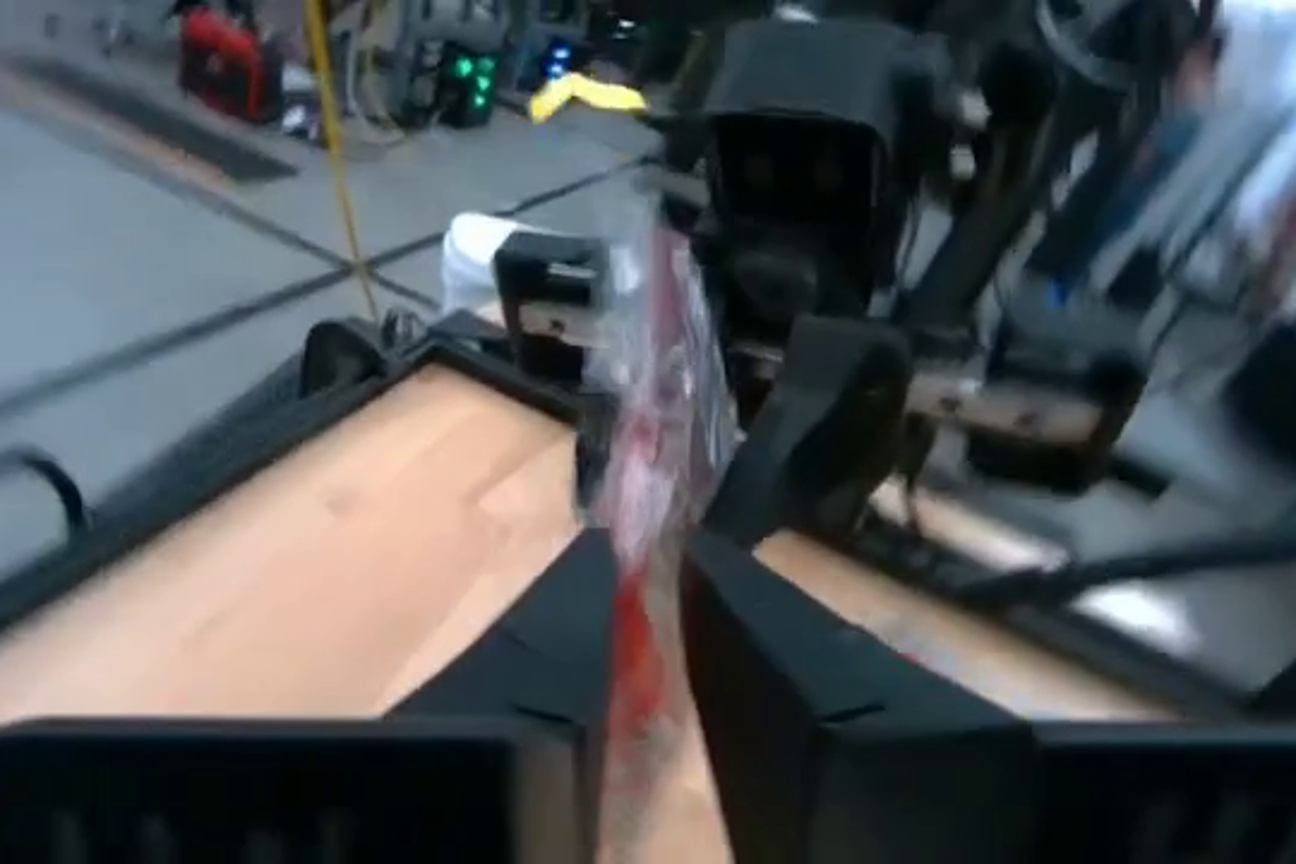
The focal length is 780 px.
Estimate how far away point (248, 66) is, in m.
3.39
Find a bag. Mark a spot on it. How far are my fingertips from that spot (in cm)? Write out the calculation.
Where the fingertips would meet: pixel (649, 575), depth ≈ 11.0 cm
Bag: pixel (226, 63), depth ≈ 341.8 cm
Ahead = object depth − fingertip depth = 341.8 − 11.0 = 330.8 cm
Right of the fingertips ≈ -156.5 cm
Down from the fingertips ≈ -168.7 cm
Straight-line distance = √(ahead² + right² + down²) = √(330.8² + (-156.5)² + (-168.7)²) = 403.0 cm
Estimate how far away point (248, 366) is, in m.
2.03
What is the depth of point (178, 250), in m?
2.42
